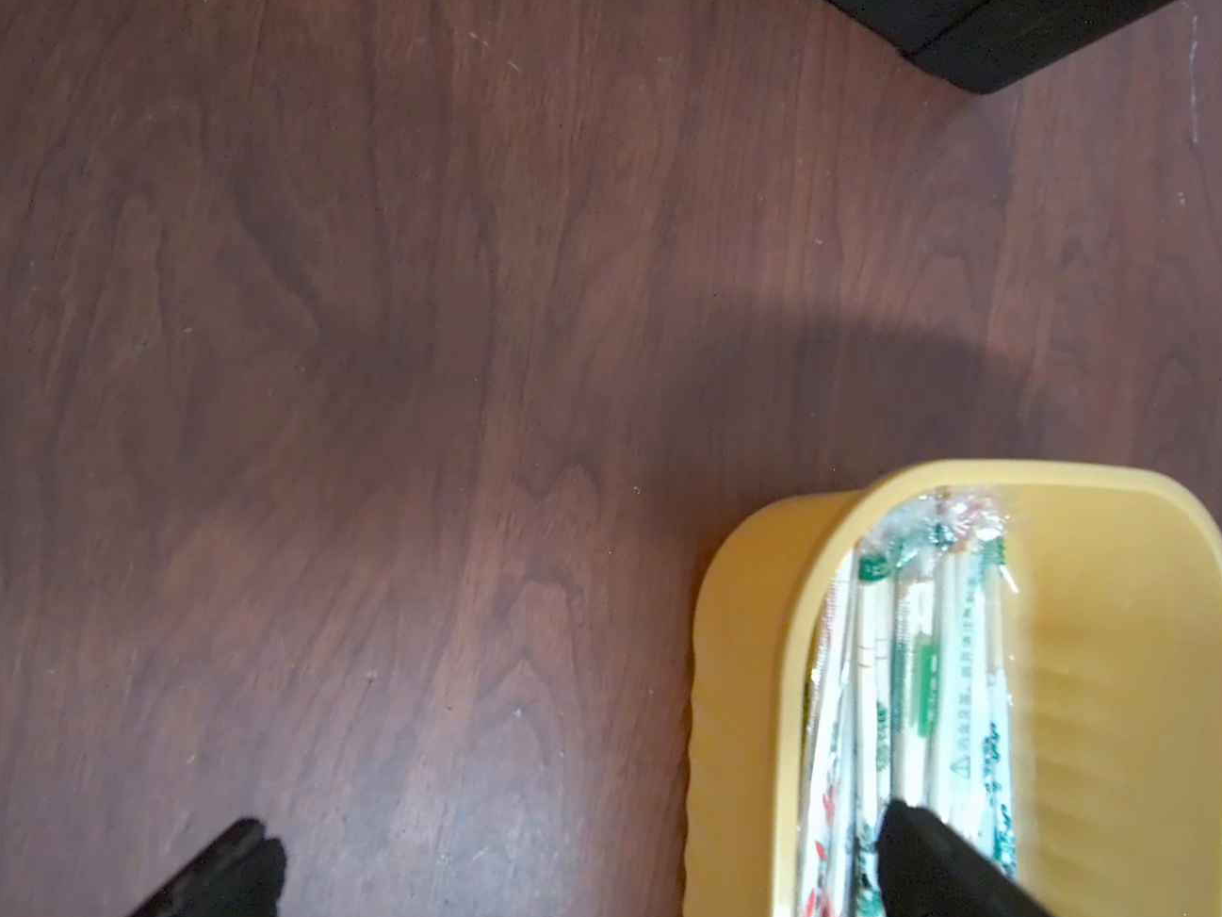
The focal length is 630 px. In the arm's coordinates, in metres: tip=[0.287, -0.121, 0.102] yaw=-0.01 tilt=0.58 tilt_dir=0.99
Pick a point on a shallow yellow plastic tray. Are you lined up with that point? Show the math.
Shallow yellow plastic tray: pixel (1125, 678)
Where the gripper would land: (484, 658)
Offset right in the picture ≈ 0.203 m
Offset up in the picture ≈ -0.014 m
Picture right, in the arm's axes = (cos(yaw), sin(yaw)) = (cos(-0.01), sin(-0.01)) = (1.000, -0.010)
Picture up, in the arm's axes = (-sin(yaw), cos(yaw)) = (0.010, 1.000)
Move = offset right · picture right + offset up · picture up = 0.203 · (1.000, -0.010) + (-0.014) · (0.010, 1.000) = (0.203, -0.016) m
New position = tip + move = (0.287, -0.121) + (0.203, -0.016) = (0.490, -0.137) m
Distance to move = √(0.203² + (-0.016)²) = 0.204 m
Lined up (within 0.02 m)? 0.204 ≥ 0.02, so no
